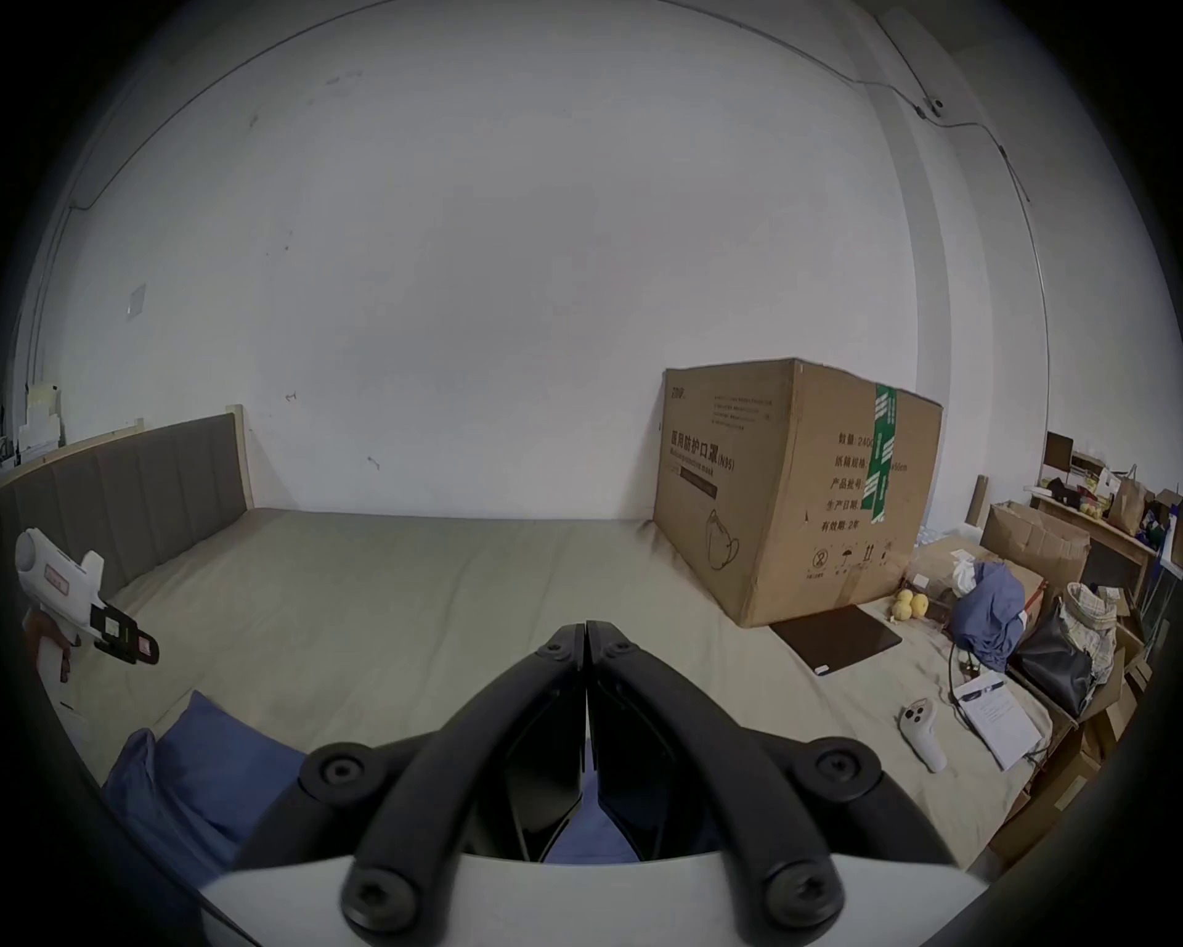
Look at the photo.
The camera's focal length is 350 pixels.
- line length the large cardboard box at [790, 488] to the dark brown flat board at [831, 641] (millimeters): 320
